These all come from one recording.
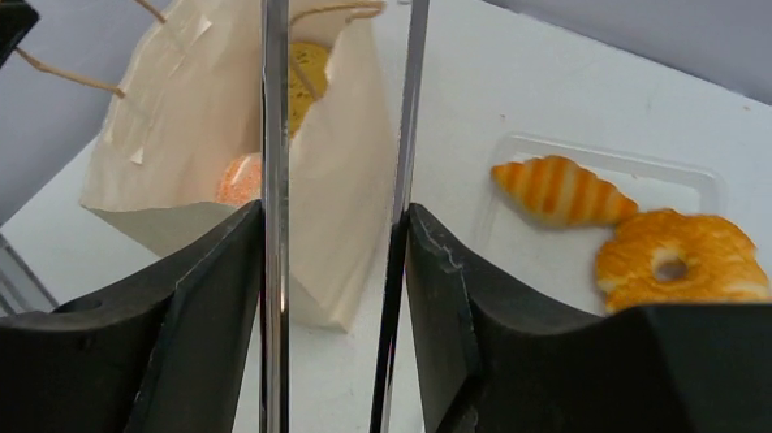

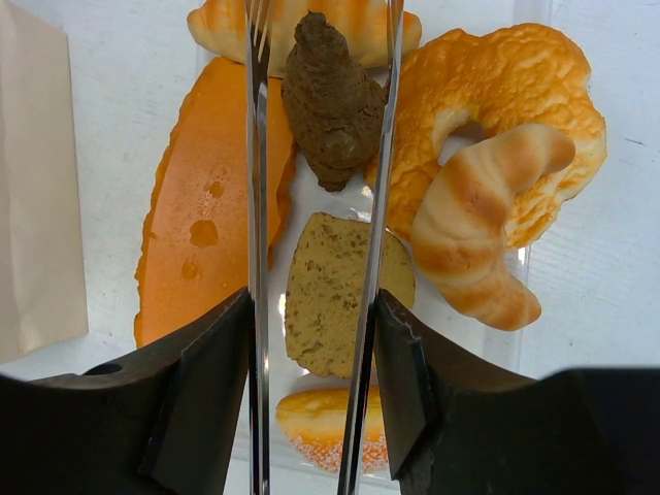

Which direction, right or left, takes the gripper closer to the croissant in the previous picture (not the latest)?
right
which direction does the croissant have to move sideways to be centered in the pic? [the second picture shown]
left
